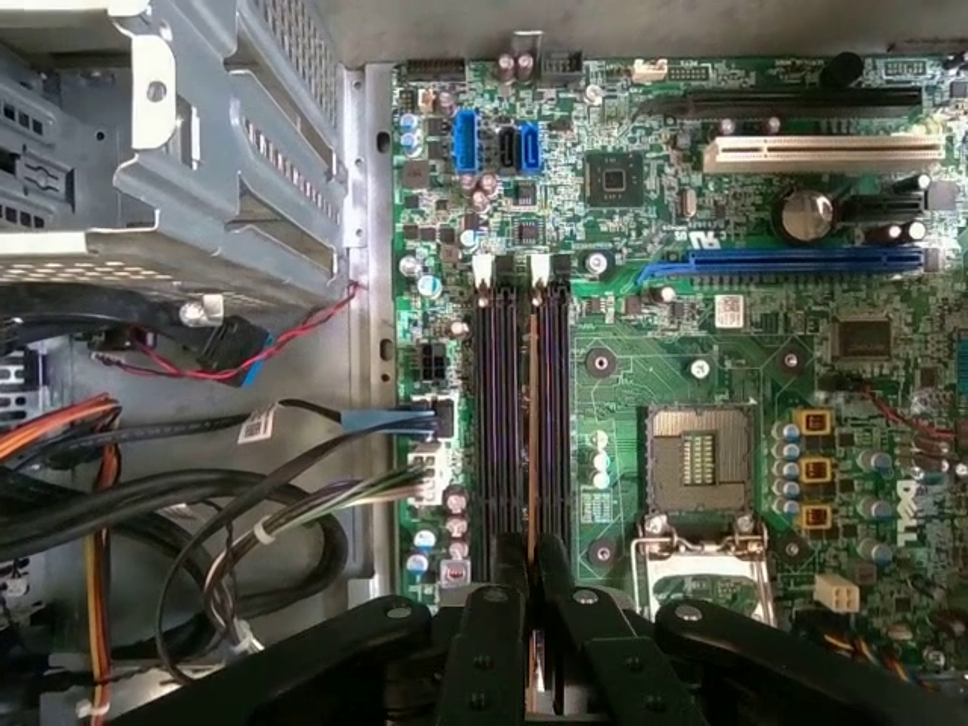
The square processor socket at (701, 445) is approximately 4.2 cm in width.
